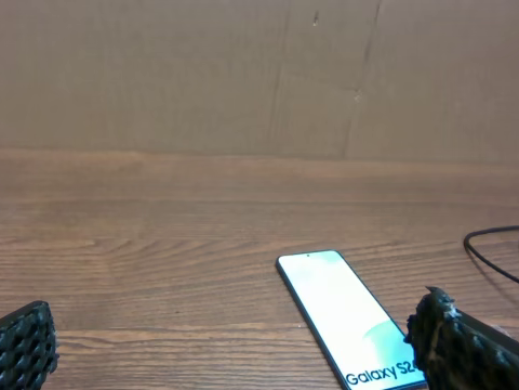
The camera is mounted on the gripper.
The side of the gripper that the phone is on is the right.
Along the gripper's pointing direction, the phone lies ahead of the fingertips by 0.141 m.
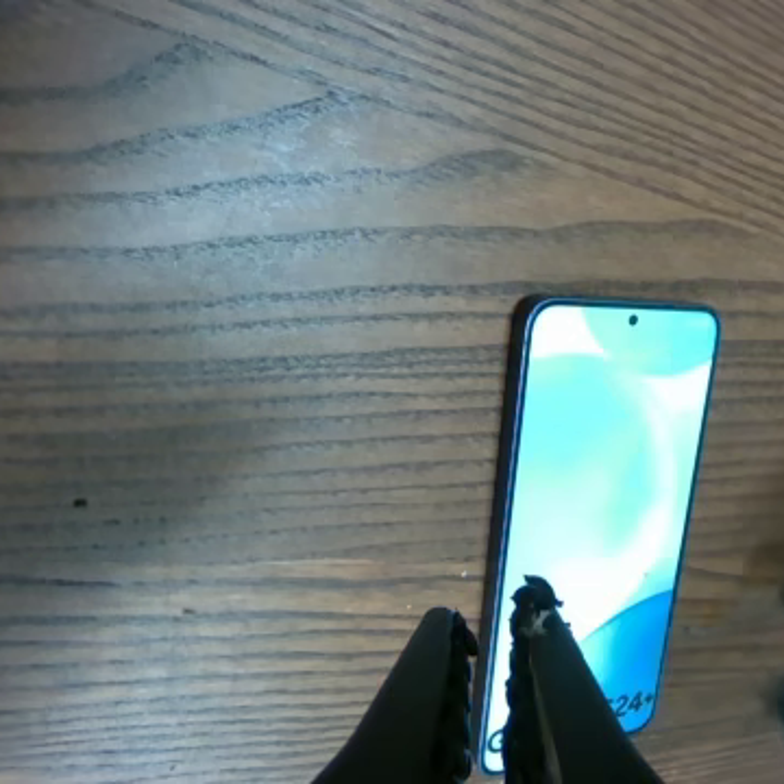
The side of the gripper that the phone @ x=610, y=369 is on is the right.
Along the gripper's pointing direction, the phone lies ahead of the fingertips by 0.123 m.
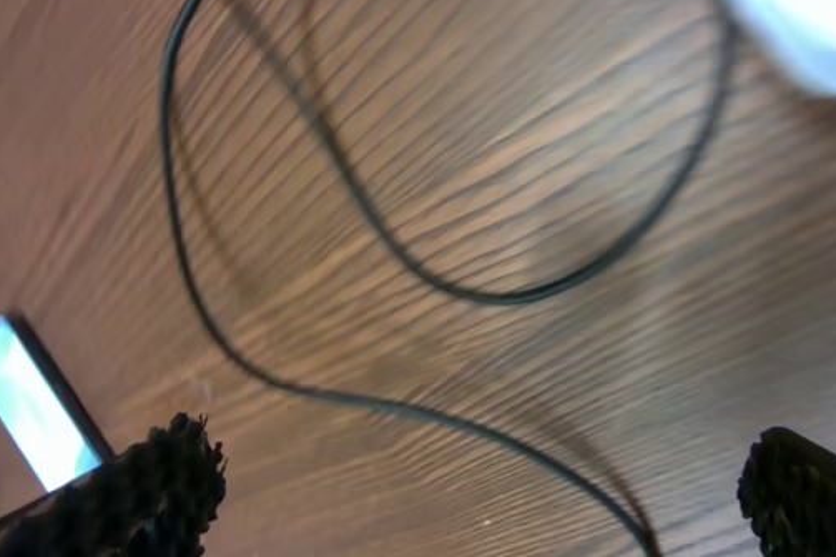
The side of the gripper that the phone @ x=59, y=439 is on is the left.
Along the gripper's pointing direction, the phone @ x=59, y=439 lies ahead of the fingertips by 0.195 m.
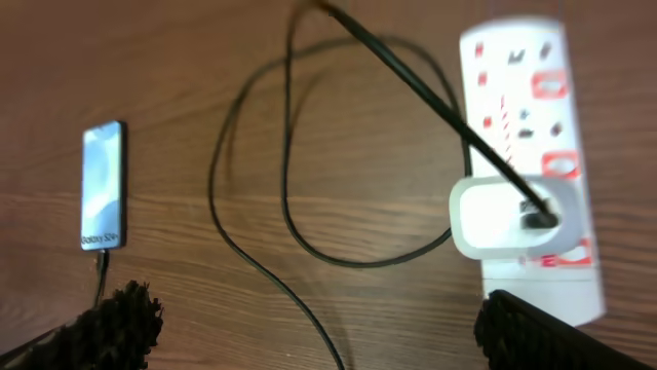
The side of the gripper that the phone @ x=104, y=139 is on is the left.
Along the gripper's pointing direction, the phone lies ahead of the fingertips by 0.335 m.
